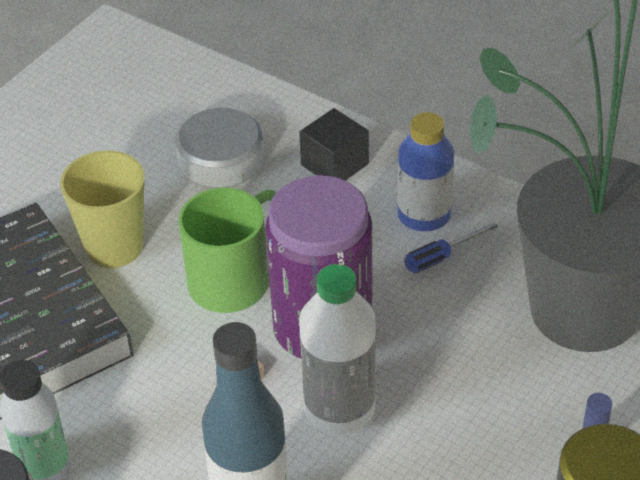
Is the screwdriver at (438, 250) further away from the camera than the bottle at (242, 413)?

yes

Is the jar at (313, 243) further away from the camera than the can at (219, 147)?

no

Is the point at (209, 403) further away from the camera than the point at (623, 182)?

no

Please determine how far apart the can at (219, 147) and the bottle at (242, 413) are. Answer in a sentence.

A string stretched from the can at (219, 147) to the bottle at (242, 413) would measure 0.44 meters.

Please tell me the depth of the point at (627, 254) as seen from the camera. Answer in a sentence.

Along the camera's viewing axis, the point at (627, 254) is 1.22 meters out.

